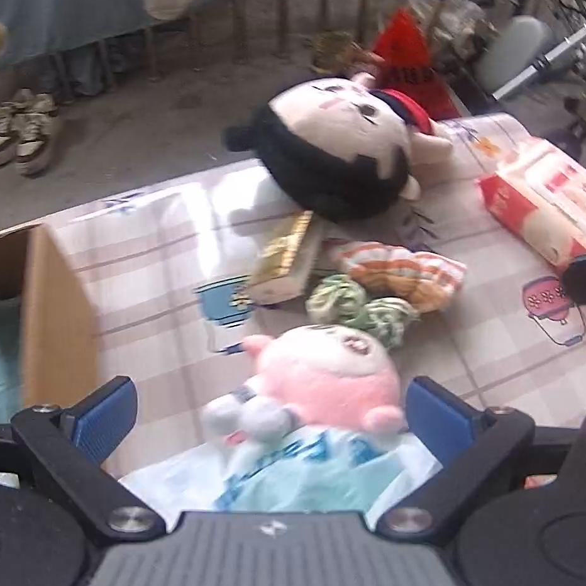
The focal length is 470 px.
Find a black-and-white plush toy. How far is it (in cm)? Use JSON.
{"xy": [338, 144], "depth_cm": 37.5}
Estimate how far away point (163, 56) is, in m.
1.37
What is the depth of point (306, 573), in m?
0.05
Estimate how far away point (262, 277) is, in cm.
35.6
